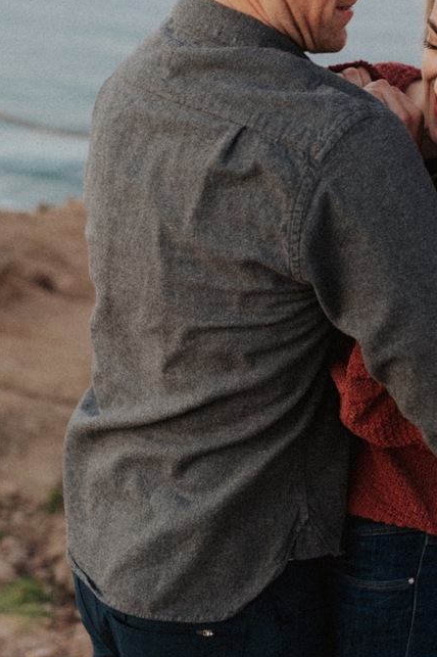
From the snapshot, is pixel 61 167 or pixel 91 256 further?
pixel 61 167

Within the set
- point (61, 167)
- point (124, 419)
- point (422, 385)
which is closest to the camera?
point (422, 385)

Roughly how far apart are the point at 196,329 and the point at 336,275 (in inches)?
8.7

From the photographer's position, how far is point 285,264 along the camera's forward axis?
1.60 meters

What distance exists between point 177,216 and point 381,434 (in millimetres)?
406

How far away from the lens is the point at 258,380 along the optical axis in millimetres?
1720

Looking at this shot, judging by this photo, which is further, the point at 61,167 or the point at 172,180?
the point at 61,167

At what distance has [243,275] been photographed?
165cm

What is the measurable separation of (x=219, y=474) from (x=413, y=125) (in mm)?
602

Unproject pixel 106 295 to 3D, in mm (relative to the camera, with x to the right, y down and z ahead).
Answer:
(-157, -46, 1825)

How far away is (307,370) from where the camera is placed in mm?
1759

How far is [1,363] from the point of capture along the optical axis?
7.26 m

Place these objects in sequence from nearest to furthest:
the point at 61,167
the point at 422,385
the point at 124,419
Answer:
1. the point at 422,385
2. the point at 124,419
3. the point at 61,167

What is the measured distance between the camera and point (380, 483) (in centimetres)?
186

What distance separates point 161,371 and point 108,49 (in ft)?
125

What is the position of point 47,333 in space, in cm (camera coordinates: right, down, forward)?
(-103, 3, 786)

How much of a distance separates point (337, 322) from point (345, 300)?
4 centimetres

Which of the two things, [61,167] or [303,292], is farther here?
[61,167]

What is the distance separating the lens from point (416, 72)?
80.9 inches

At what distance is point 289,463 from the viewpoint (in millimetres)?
1816

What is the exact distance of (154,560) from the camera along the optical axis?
1.82 meters

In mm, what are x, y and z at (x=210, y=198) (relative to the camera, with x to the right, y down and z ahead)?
(-9, -166, 1637)

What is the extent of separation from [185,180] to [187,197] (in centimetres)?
2
